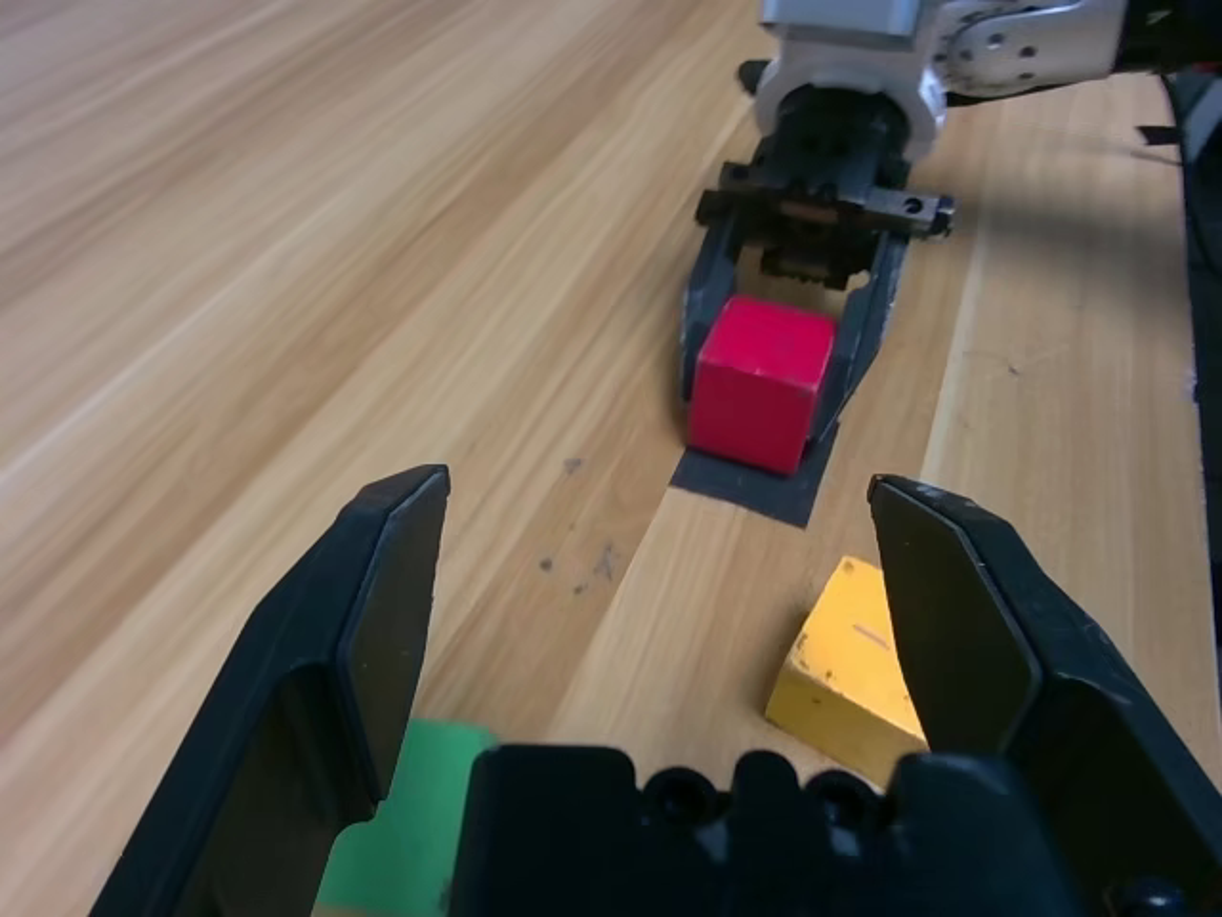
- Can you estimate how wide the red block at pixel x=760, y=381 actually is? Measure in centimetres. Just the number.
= 4.0
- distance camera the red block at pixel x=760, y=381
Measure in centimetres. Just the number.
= 24.1
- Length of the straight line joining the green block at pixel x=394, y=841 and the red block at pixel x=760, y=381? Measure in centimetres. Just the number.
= 16.5
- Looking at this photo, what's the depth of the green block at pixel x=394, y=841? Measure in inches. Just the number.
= 6.1
